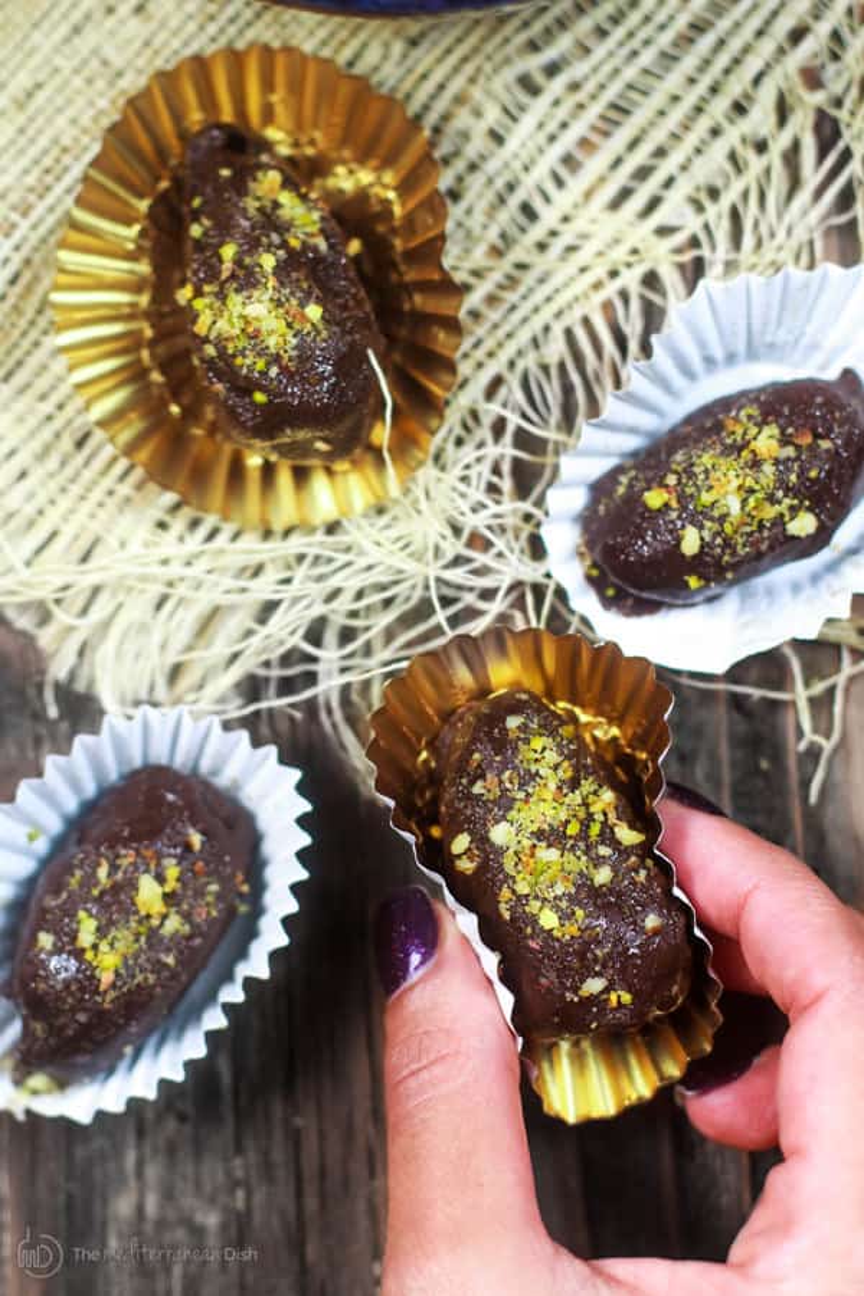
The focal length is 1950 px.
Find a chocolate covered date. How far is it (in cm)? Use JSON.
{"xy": [558, 871], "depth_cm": 23.5}
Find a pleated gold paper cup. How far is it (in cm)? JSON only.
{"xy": [618, 736], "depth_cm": 25.7}
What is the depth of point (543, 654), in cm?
25.2
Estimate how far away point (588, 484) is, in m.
0.262
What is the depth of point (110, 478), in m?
0.271
